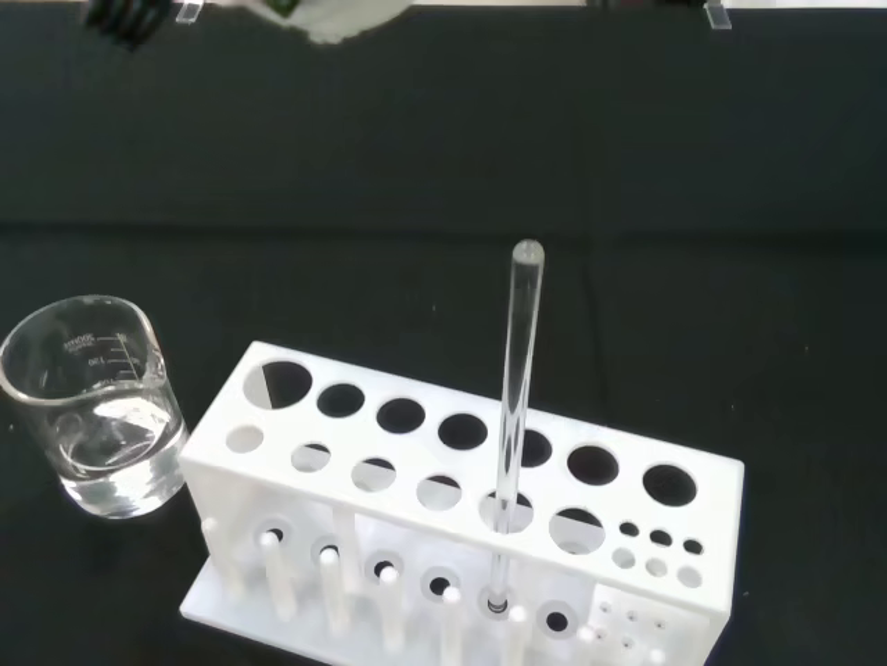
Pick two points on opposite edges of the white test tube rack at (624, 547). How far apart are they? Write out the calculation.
Actual size ≈ 22.5 cm
Edges: (184, 475), (729, 610)
Size in pixels = √((729 - 184)² + (610 - 475)²) = 561 px
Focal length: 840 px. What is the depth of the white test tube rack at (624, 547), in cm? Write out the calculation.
Distance = focal length × actual size / size in pixels = 840 × 22.5 / 561 = 33.7 cm
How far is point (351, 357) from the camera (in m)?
0.510
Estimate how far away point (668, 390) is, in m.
0.493
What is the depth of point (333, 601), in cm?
36.5
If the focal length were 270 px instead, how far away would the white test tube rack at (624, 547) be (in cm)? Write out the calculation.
Distance = focal length × actual size / size in pixels = 270 × 22.5 / 561 = 10.8 cm
